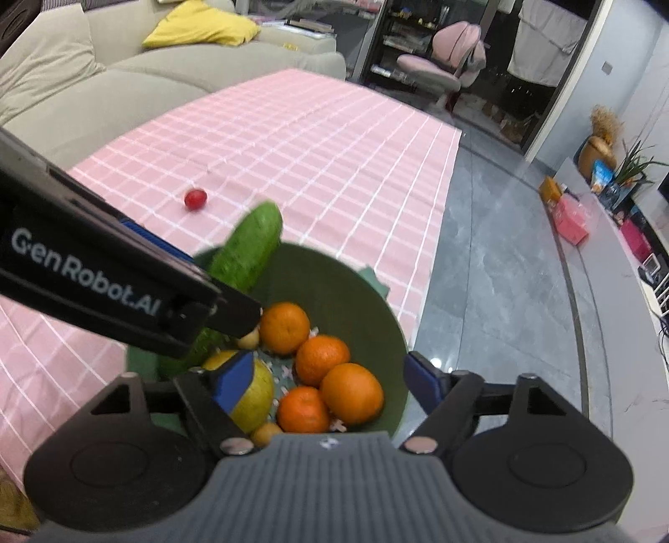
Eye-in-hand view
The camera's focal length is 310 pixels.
So is the spot at 513,191 further from the camera than 83 cm, would you say? Return a boolean. true
The spot at 427,307 or the spot at 377,229, farther from camera? The spot at 427,307 is further.
Depth of the spot at 393,372 from the viewer? About 22.1 cm.
how far away is the spot at 491,136 from the camera in this shot Estimated at 239.0 cm.
is the spot at 357,429 more distant from the lens than the spot at 114,81
Return a boolean. false
